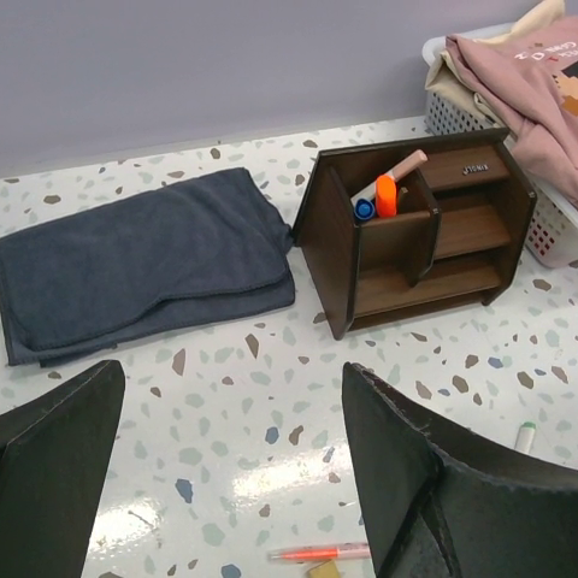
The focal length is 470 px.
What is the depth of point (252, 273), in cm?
49.7
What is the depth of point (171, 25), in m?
0.51
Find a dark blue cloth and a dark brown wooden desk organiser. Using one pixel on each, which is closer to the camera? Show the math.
Dark blue cloth: pixel (189, 253), depth ~ 50.6 cm
Dark brown wooden desk organiser: pixel (448, 252), depth ~ 44.3 cm
Compare the depths: 44.3 < 50.6
Closer: dark brown wooden desk organiser
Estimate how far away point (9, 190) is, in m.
0.55
